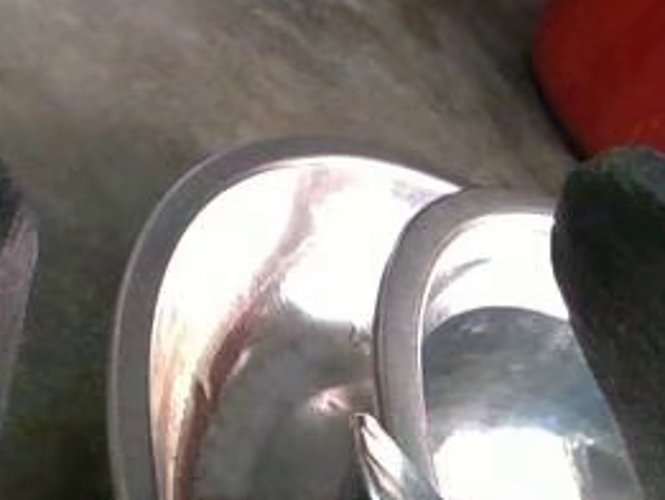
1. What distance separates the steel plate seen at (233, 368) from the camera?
approx. 5.8 inches
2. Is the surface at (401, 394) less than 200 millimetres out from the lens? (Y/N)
Y
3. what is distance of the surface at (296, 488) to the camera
approx. 5.3 inches
